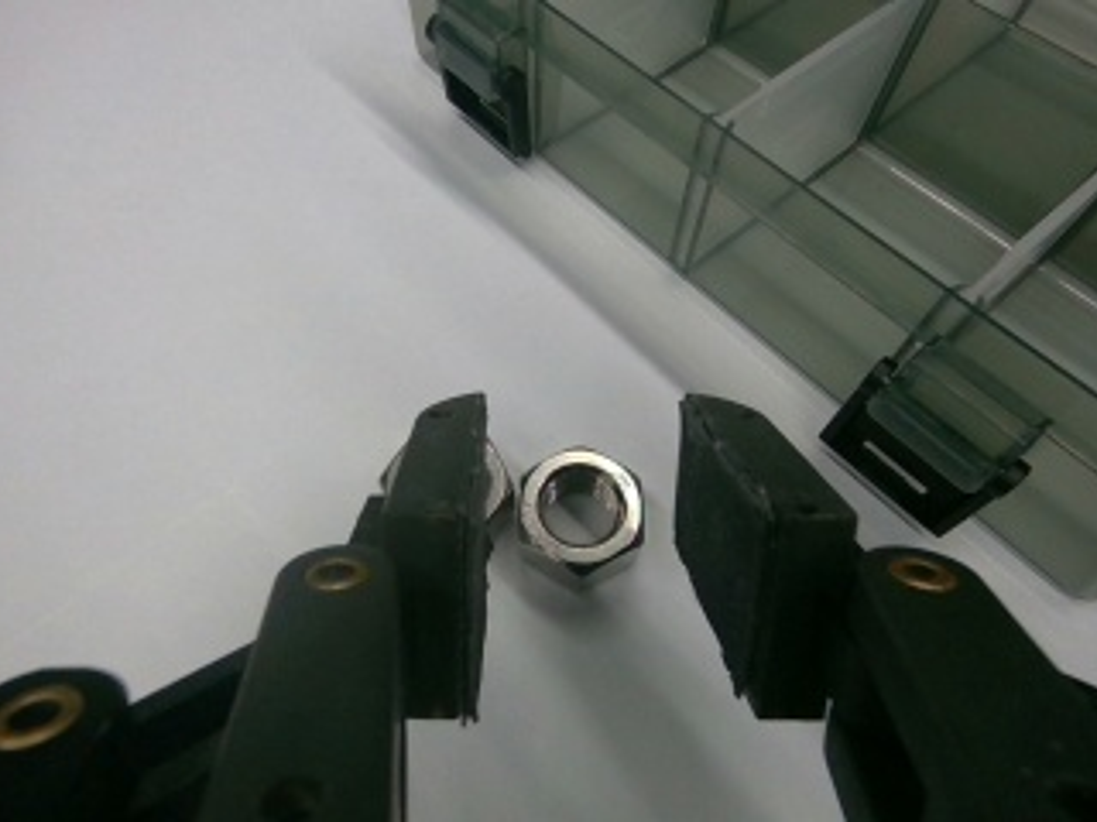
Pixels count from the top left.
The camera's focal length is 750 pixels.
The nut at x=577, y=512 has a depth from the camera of 13.6 cm.
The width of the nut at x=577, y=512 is 2.0 cm.
